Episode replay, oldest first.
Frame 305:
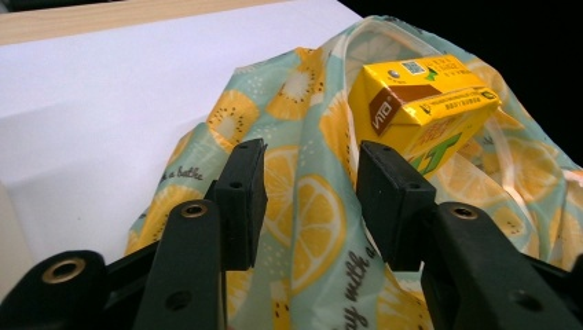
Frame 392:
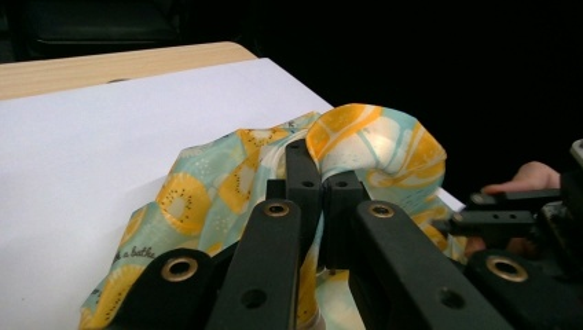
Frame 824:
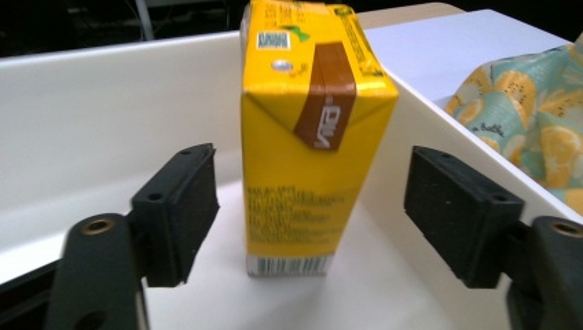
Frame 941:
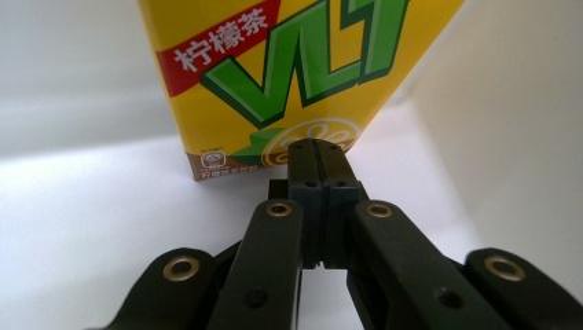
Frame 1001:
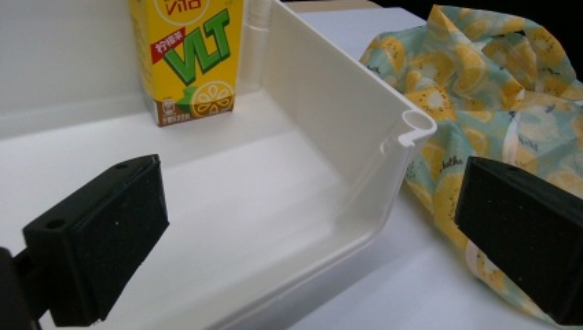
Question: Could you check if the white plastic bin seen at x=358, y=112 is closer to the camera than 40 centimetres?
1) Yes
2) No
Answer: 1) Yes

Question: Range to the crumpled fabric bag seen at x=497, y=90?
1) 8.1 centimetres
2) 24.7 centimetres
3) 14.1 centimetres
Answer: 2) 24.7 centimetres

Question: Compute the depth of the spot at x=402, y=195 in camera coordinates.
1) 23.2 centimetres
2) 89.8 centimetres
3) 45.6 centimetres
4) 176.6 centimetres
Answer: 1) 23.2 centimetres

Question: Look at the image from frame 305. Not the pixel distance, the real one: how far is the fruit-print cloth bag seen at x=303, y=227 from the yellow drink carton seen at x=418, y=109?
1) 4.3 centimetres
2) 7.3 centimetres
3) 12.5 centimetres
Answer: 2) 7.3 centimetres

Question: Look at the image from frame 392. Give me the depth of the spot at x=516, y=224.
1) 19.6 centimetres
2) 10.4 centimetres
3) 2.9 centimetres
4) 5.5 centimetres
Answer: 1) 19.6 centimetres

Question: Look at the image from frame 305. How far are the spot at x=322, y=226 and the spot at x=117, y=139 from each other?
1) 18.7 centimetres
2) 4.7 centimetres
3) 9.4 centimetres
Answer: 1) 18.7 centimetres

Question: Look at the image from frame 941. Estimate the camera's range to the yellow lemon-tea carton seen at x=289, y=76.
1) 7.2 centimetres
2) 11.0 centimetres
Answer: 1) 7.2 centimetres

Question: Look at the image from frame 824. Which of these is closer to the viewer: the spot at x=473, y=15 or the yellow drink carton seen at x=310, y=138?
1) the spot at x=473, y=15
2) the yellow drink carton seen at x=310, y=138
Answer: 2) the yellow drink carton seen at x=310, y=138

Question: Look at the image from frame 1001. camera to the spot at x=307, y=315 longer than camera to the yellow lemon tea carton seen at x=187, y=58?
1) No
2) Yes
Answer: 1) No

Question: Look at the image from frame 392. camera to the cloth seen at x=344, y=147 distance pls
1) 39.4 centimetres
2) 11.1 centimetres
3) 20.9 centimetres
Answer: 2) 11.1 centimetres

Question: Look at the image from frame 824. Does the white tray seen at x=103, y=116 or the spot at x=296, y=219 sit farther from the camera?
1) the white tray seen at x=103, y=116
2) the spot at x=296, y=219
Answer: 1) the white tray seen at x=103, y=116

